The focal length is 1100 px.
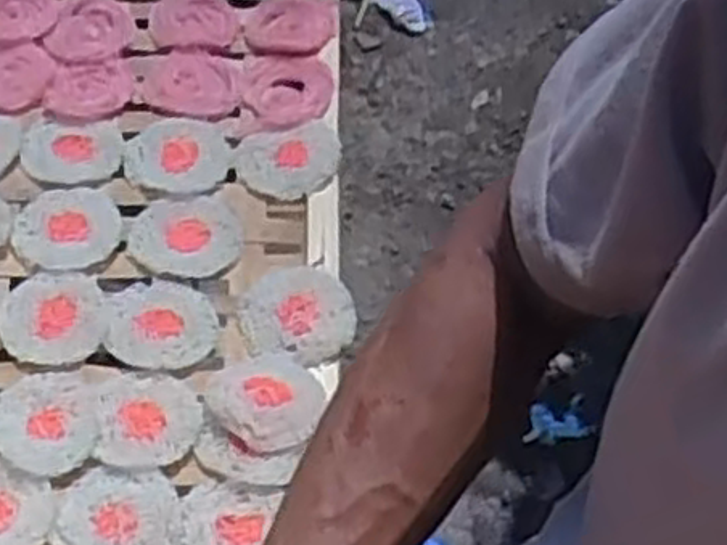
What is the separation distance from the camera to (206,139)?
0.72 meters

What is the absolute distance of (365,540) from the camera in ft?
1.44

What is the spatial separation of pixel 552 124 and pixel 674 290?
118 millimetres

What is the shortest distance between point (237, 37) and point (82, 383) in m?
0.28

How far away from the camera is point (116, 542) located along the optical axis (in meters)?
0.57

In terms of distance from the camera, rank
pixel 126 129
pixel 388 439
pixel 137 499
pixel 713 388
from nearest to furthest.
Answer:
pixel 713 388, pixel 388 439, pixel 137 499, pixel 126 129

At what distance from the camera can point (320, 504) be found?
1.467 feet

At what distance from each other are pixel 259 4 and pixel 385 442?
439 millimetres

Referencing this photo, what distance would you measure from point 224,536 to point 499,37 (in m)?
1.39

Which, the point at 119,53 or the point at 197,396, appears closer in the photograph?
the point at 197,396

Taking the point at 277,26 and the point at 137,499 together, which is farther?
the point at 277,26

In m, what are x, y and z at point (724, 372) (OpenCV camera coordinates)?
(0.098, 0.027, 0.305)

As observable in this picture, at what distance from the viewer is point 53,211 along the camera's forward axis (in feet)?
2.22

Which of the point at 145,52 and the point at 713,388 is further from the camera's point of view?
the point at 145,52

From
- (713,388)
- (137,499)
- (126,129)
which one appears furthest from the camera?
(126,129)

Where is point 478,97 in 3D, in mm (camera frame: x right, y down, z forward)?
(180, -276, 1763)

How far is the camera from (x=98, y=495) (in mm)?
582

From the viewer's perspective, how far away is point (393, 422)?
0.44 meters

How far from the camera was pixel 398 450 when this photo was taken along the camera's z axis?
44.2 cm

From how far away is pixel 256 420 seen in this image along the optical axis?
0.61 metres

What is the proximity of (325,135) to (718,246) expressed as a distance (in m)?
0.45

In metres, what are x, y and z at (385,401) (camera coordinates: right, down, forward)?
(0.009, 0.052, 0.446)

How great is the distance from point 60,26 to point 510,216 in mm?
444
